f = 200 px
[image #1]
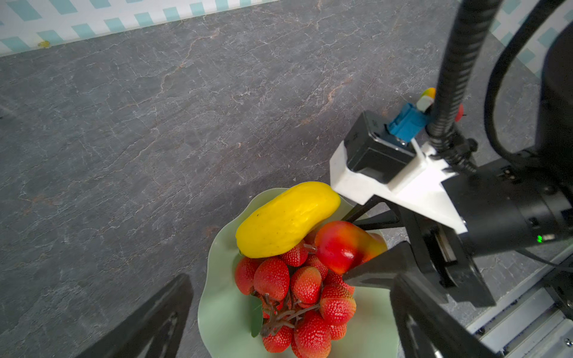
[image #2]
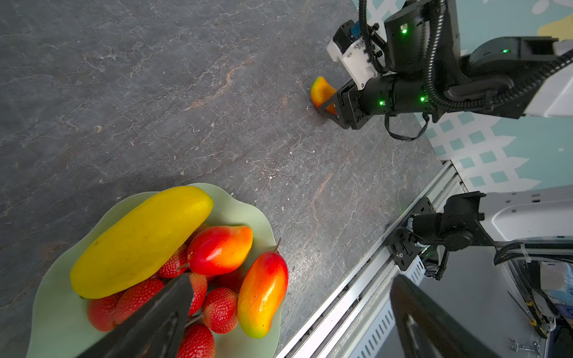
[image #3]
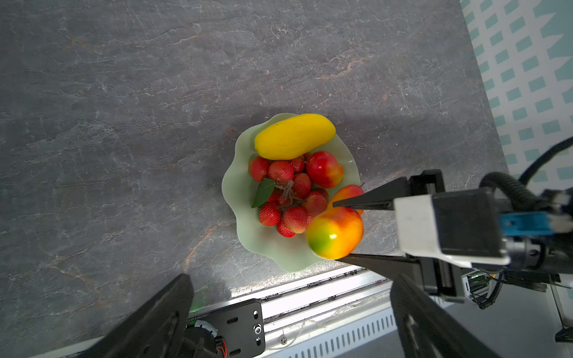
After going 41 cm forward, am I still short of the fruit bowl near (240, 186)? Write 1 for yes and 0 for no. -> 0
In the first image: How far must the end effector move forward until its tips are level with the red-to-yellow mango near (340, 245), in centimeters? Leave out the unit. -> 8.3
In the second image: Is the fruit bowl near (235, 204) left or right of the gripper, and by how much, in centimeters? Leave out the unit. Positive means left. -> 6.5
